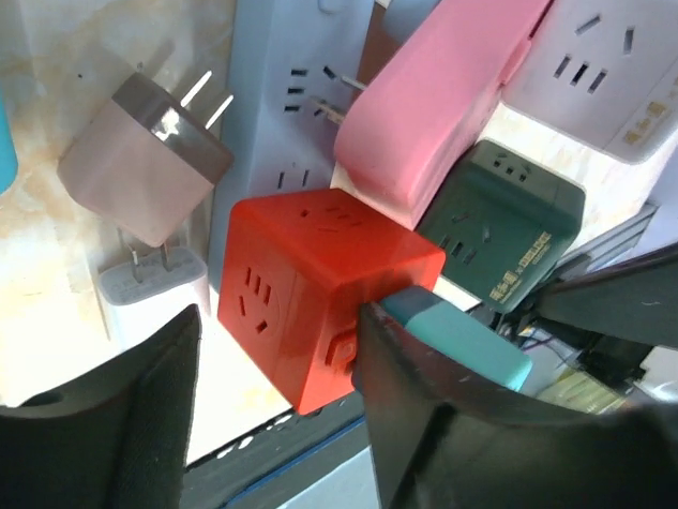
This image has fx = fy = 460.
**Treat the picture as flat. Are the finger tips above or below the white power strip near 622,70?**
In the picture, the finger tips are below the white power strip near 622,70.

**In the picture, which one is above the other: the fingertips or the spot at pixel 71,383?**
The fingertips appear above the spot at pixel 71,383 in the picture.

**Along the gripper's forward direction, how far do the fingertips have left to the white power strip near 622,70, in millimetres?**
I'd say 63mm.

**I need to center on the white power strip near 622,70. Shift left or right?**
It's right for the white power strip near 622,70.

